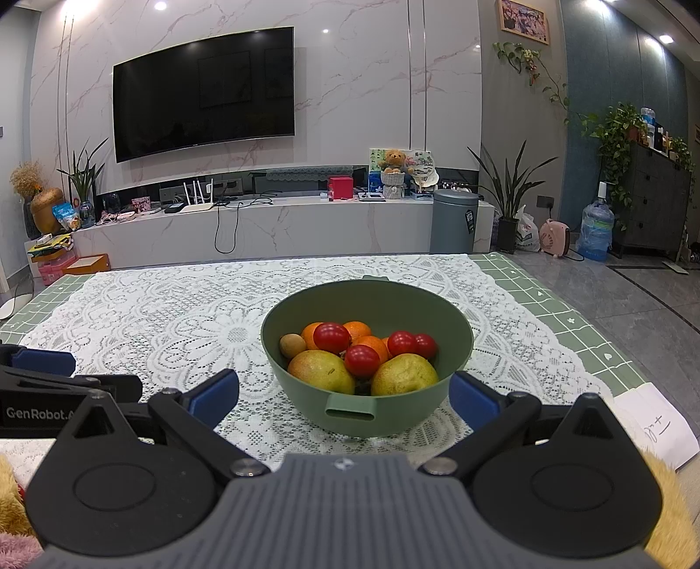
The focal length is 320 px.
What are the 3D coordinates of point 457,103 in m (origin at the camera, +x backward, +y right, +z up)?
(-1.759, 0.724, 1.219)

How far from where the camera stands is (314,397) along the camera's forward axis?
0.754 ft

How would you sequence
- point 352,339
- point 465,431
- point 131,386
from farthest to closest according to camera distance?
point 352,339, point 465,431, point 131,386

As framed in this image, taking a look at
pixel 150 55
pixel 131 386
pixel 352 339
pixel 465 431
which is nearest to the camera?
pixel 131 386

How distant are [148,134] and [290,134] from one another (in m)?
0.924

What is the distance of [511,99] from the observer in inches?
68.21

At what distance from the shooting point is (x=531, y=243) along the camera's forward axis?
194.6 centimetres

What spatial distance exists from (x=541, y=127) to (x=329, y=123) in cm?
150.6

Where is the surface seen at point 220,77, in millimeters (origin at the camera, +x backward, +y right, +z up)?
(-1511, -725, 1269)

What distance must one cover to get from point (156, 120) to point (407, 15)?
169.7 cm

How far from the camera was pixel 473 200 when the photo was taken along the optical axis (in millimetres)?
1558

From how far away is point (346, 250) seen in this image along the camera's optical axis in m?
1.874

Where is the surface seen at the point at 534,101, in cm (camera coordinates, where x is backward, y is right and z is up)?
(-172.4, 134.1, 135.8)

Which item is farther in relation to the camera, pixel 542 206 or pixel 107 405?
pixel 542 206

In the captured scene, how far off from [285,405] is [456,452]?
0.279 metres

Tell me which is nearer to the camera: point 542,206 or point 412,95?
point 412,95

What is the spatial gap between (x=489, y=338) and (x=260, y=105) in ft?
5.907

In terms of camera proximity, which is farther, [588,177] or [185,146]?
[588,177]

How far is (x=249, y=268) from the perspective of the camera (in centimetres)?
64.8

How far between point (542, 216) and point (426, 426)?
2.410 m

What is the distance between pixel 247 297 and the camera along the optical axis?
52.7 cm

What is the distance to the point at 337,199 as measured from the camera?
1.829 metres

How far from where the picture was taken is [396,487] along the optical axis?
50 millimetres
